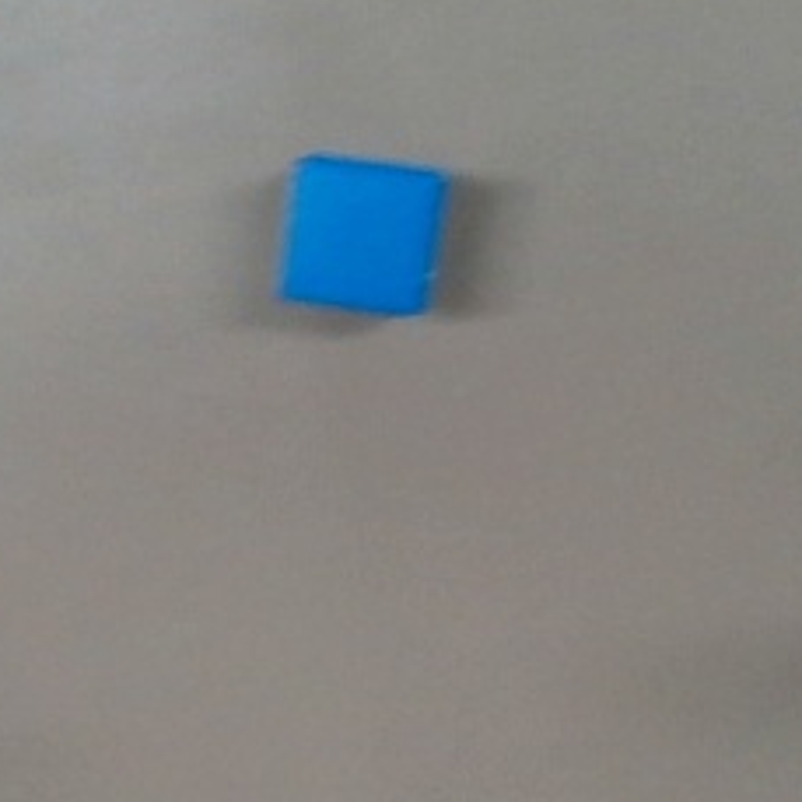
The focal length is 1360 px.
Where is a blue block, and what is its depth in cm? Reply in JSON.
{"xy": [362, 229], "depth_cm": 46.3}
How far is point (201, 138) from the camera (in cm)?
51.2
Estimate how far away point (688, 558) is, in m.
0.522
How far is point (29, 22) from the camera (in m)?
0.511
